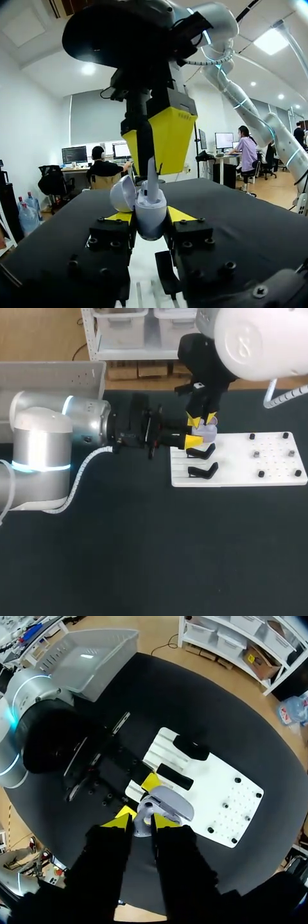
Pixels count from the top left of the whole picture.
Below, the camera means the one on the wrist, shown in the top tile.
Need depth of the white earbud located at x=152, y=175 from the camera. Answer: The camera's distance to the white earbud located at x=152, y=175 comes out to 8.8 cm.
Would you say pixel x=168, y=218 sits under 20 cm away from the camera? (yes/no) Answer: Yes.
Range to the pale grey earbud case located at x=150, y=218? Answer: In camera coordinates, the pale grey earbud case located at x=150, y=218 has a depth of 8.9 cm.
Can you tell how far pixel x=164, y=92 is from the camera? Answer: From the viewpoint of this photo, pixel x=164, y=92 is 7.3 cm away.
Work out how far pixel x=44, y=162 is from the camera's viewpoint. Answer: The distance between the lens and pixel x=44, y=162 is 199.1 cm.
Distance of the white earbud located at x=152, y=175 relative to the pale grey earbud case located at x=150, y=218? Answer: The pale grey earbud case located at x=150, y=218 and the white earbud located at x=152, y=175 are 3.1 cm apart.
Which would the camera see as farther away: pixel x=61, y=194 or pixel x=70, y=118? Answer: Ranking pixel x=61, y=194 and pixel x=70, y=118 by depth, the farther comes out as pixel x=70, y=118.
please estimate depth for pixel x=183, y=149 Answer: Measured from the camera, pixel x=183, y=149 is 8.2 cm away.
